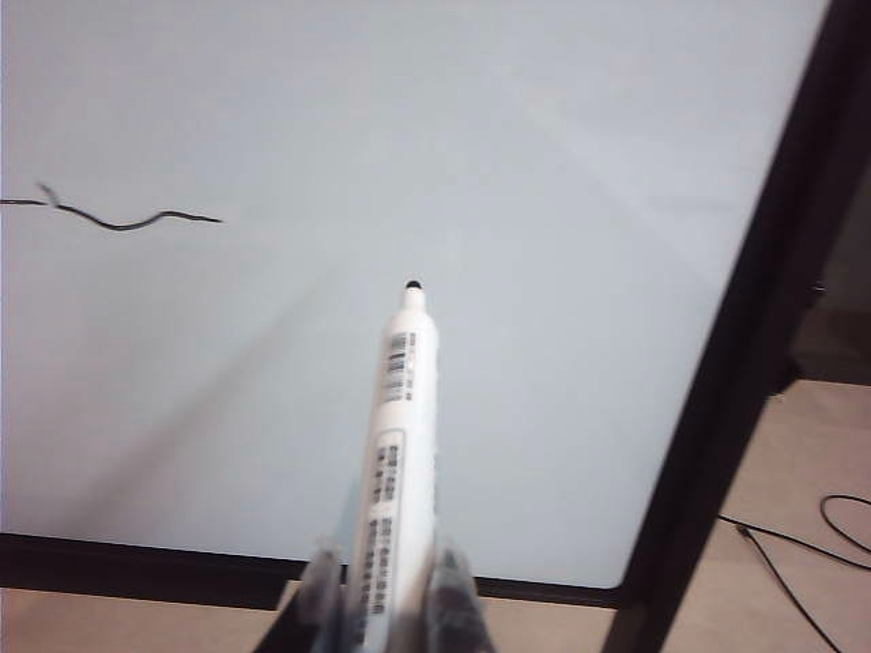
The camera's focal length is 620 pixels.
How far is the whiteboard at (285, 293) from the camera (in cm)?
32.3
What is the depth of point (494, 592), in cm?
41.3
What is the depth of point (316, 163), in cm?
29.4
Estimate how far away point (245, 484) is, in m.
0.380
